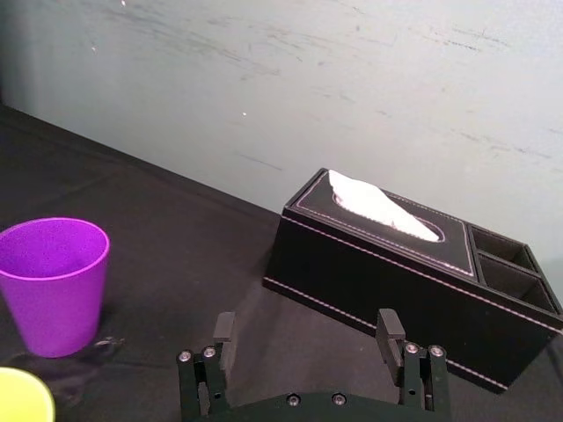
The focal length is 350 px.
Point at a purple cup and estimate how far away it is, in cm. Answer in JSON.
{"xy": [51, 286], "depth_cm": 19.9}
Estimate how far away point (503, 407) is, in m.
0.295
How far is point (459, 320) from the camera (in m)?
0.288
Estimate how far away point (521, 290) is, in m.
0.320
